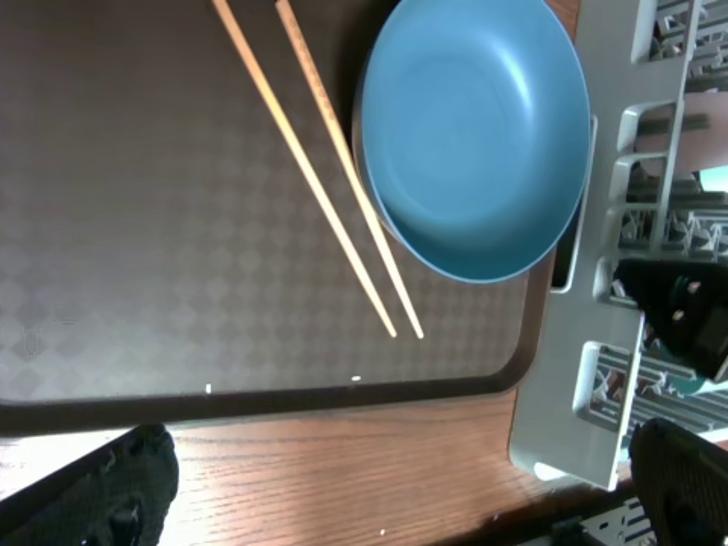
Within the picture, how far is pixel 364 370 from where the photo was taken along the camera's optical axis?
0.356 m

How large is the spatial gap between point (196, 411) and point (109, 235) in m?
0.112

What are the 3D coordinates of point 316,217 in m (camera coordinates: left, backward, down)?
(0.030, -0.323, -0.036)

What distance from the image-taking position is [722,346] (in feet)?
0.892

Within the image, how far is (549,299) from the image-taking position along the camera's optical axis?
0.430 meters

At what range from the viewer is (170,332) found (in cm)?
29.0

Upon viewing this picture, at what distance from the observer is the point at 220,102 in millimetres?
286

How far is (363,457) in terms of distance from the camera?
367 millimetres

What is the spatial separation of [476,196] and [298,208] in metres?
0.145

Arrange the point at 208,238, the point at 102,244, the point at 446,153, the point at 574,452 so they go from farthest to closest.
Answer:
the point at 574,452 > the point at 446,153 > the point at 208,238 > the point at 102,244

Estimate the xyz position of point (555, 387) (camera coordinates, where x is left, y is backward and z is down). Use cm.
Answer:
(-16.7, -41.7, 10.0)

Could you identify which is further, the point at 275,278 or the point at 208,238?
the point at 275,278

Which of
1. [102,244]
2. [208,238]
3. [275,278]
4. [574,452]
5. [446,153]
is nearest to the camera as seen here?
[102,244]

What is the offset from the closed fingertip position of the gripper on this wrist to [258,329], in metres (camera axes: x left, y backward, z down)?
(0.071, -0.219, 0.002)

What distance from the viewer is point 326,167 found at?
0.322 meters

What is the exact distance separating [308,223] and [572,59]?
9.07 inches

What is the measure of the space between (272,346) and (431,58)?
22.6 centimetres

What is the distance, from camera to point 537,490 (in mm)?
470

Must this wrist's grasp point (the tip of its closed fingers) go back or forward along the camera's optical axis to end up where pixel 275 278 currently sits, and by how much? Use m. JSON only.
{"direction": "forward", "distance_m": 0.220}

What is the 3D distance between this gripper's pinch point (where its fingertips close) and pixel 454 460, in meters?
0.348

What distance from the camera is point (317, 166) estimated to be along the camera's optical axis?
31.9 cm

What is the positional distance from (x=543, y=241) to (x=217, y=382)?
246mm

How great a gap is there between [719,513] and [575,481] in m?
0.501

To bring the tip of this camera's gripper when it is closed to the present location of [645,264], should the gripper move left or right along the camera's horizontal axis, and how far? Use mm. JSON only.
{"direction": "right", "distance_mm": 194}

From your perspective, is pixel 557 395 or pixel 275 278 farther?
pixel 557 395

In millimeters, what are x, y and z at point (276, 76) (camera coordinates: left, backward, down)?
(52, -299, -118)

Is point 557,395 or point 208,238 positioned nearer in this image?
point 208,238
